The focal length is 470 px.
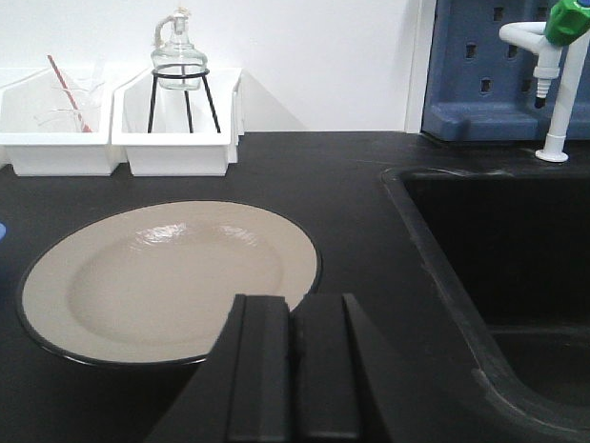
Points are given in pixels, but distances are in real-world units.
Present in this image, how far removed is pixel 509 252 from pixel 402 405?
0.712 meters

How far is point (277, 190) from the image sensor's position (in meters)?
0.622

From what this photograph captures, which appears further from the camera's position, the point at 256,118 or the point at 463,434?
the point at 256,118

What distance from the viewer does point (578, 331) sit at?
781 mm

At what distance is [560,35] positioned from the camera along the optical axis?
464 mm

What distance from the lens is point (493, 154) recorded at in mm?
730

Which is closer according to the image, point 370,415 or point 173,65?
point 370,415

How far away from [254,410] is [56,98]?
777 millimetres

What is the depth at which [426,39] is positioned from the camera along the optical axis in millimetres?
774

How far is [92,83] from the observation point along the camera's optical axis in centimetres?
77.3

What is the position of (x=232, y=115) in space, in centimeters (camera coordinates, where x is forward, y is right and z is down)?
(64.3, -8.6, -14.5)

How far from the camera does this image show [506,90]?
0.796 m

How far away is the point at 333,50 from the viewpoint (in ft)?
2.592

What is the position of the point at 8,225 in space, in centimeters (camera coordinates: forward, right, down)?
(53.5, -32.2, 0.4)

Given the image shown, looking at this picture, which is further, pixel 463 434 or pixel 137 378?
pixel 137 378

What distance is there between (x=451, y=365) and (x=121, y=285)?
0.263 m

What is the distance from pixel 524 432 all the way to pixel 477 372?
0.173 ft

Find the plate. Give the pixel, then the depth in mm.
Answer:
[163,278], 400 mm
